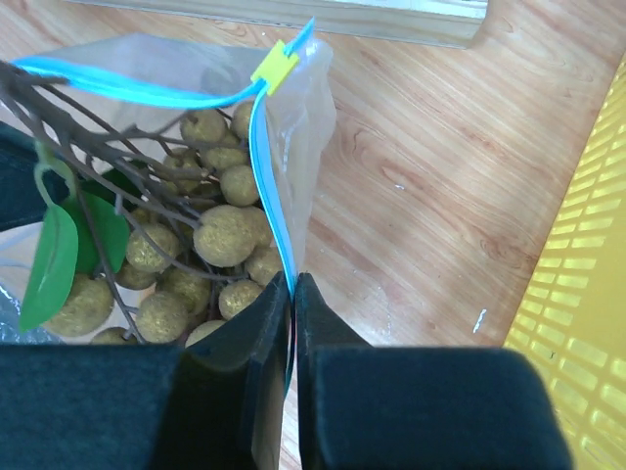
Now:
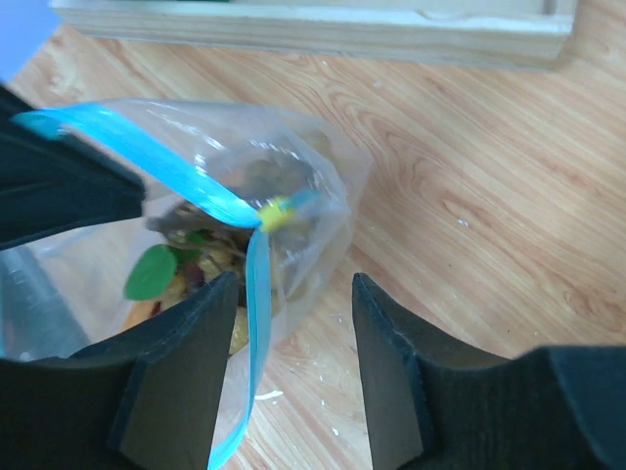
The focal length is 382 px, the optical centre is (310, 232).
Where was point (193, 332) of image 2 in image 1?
on the gripper
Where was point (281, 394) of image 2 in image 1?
hidden
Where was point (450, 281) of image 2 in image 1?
[391, 239]
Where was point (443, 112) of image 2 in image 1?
[378, 85]
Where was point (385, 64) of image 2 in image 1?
[323, 36]
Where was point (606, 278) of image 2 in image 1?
[511, 227]
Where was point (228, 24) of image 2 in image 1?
out of view
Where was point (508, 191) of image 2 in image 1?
[435, 157]
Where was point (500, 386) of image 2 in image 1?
on the gripper
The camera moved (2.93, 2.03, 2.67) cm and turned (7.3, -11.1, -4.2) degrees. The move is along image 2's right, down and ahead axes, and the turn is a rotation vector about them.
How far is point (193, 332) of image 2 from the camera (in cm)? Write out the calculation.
Same point in image 1: it moves with the camera, so can't triangulate
Estimated depth ≈ 9.4 cm
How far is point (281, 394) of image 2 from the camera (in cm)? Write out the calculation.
Same point in image 1: hidden, so can't triangulate
Estimated depth ≈ 35.2 cm
